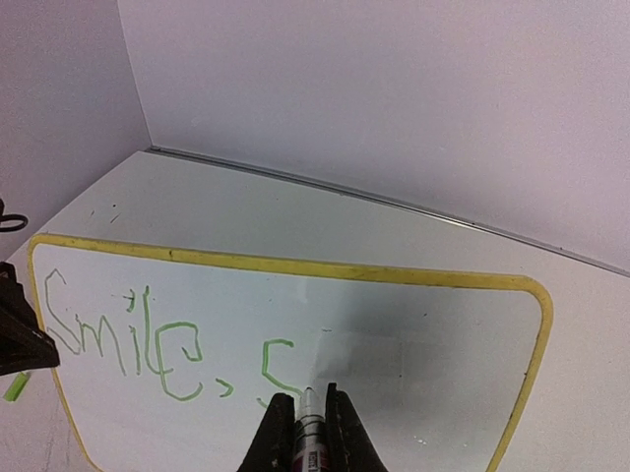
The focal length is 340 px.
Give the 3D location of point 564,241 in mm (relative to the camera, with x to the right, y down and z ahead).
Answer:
(390, 7, 416)

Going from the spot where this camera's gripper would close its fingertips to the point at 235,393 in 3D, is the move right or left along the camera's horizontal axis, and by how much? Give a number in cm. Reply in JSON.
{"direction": "left", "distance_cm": 4.0}

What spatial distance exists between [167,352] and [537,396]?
1.101 feet

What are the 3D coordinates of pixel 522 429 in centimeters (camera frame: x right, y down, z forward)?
(20.1, 18.1, 24.0)

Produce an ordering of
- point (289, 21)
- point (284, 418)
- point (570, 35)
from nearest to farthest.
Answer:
point (284, 418)
point (570, 35)
point (289, 21)

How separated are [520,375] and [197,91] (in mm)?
621

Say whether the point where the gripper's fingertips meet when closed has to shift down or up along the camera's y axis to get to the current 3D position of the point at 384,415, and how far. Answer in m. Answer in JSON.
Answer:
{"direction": "down", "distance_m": 0.037}

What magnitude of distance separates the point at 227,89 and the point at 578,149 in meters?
0.543

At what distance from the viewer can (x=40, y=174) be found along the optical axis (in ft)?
1.570

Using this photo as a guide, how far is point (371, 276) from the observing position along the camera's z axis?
14.7cm

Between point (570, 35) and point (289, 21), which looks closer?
point (570, 35)

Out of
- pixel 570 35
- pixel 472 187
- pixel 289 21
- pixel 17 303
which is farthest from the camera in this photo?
pixel 472 187

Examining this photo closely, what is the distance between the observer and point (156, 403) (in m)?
0.171

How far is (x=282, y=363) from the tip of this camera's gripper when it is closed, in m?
0.062

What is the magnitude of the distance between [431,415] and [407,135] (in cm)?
39.1

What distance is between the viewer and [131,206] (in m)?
0.524

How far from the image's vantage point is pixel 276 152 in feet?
1.889

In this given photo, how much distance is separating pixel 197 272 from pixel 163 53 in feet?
1.829

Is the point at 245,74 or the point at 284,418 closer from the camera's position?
the point at 284,418

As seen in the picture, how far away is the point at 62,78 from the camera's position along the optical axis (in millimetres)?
453

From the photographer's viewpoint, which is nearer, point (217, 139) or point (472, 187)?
point (472, 187)

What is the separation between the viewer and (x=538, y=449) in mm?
221

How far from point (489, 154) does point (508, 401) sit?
0.361 metres

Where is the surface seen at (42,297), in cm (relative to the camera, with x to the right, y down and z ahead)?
(-18.9, 4.3, 18.8)

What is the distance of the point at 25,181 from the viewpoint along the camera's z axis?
0.450 m

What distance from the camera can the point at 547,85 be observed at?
0.307 m

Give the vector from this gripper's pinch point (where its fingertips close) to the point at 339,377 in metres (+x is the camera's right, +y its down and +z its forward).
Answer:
(0.012, 0.014, 0.054)
